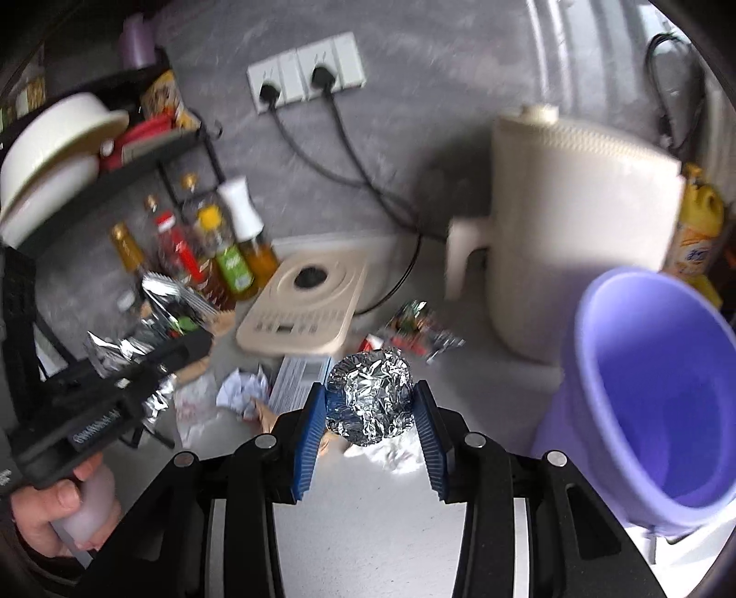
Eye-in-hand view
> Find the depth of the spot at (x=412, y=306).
33.1 centimetres
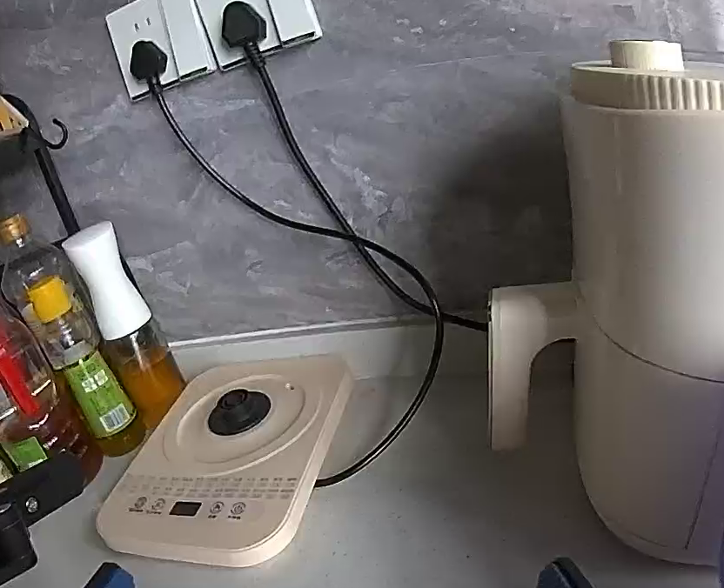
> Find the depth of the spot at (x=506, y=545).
29.0 centimetres
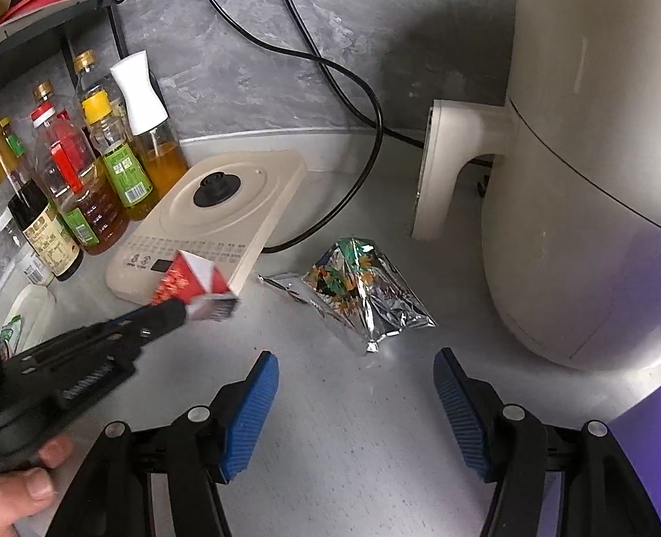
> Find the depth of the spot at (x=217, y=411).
8.1 centimetres
